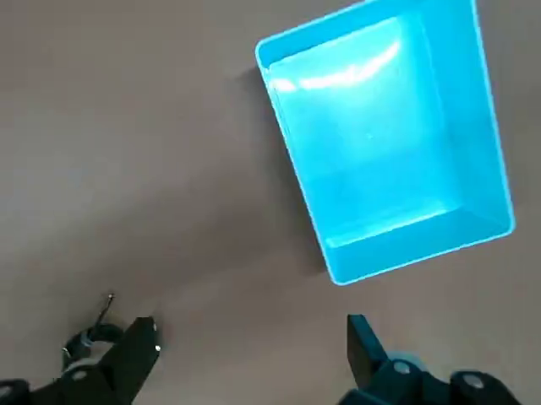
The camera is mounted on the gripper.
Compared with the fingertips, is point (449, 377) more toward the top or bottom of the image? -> bottom
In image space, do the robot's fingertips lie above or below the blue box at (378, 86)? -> below
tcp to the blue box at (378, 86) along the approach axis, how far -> 32.7 centimetres
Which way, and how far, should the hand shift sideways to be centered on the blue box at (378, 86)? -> right 15.7 centimetres
